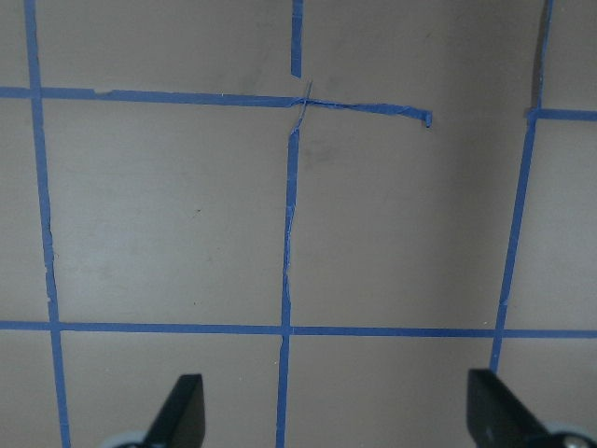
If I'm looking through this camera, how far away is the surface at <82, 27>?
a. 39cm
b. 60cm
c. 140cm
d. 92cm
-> a. 39cm
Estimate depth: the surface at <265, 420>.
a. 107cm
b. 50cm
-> b. 50cm
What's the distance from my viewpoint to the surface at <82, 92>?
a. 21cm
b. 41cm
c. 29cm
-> b. 41cm
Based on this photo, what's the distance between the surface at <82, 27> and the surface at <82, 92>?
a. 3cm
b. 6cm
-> b. 6cm
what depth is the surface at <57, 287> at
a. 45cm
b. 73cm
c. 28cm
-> a. 45cm
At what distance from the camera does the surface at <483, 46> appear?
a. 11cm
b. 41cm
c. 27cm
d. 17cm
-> b. 41cm
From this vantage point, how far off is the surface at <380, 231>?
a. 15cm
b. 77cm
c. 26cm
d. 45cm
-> d. 45cm
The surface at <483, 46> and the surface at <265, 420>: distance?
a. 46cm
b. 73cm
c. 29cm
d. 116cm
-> a. 46cm
